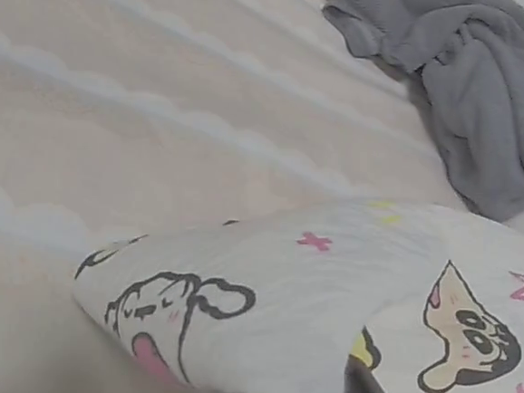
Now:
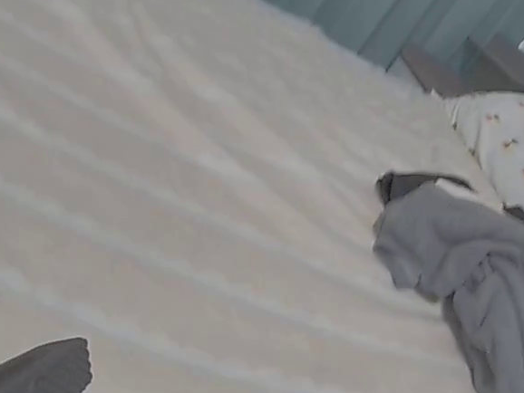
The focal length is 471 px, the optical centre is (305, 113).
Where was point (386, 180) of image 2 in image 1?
out of view
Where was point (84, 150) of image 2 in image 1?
out of view
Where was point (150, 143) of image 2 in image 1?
out of view
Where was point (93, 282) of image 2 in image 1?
out of view
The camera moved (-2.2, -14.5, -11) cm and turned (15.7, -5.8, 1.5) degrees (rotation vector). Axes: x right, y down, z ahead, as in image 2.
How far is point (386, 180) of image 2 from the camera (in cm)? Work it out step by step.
In image 1: out of view, so can't triangulate
Depth ≈ 69.0 cm
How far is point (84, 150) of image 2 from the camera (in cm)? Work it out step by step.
In image 1: out of view, so can't triangulate
Depth ≈ 41.9 cm
